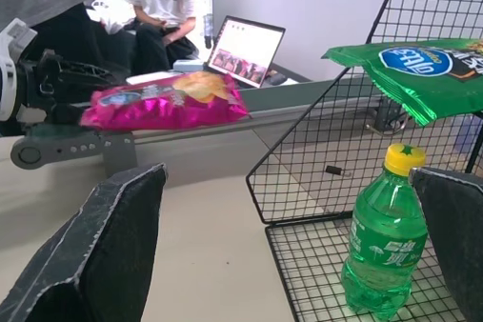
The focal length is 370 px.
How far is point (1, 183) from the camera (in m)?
0.473
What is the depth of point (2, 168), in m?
0.504
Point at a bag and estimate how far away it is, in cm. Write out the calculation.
Pixel: (165, 102)
Edge pixels: (82, 115), (238, 94)
Size in the image = sqrt((238 - 82)^2 + (115 - 94)^2) = 157 px
Physical size: about 19.6 cm
Depth = focal length * physical size / size in the image = 370 * 19.6 / 157 = 46.2 cm
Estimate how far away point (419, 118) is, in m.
0.233
